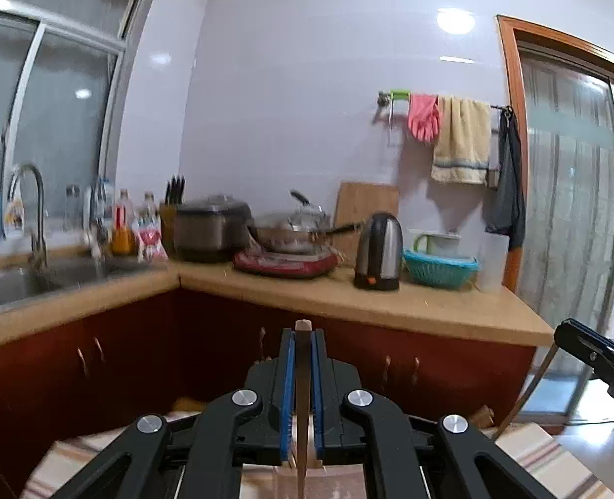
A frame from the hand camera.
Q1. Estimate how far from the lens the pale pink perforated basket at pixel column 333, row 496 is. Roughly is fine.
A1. ~11in

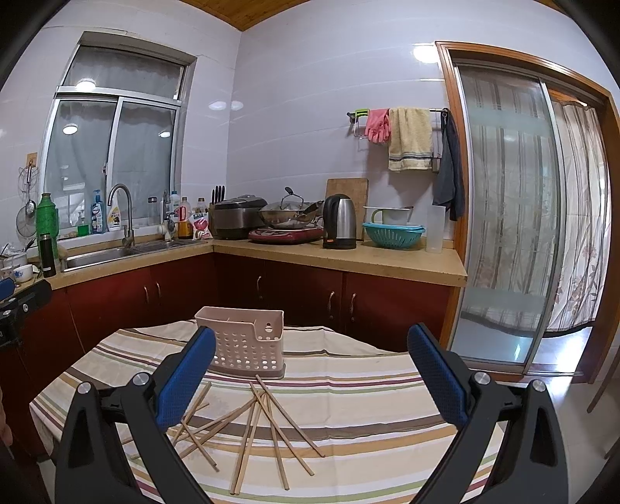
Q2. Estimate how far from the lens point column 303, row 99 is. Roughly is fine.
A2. ~54in

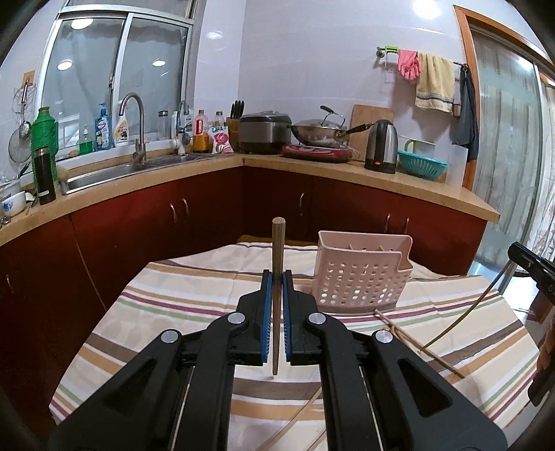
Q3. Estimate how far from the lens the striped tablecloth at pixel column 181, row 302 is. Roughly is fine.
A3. ~15in

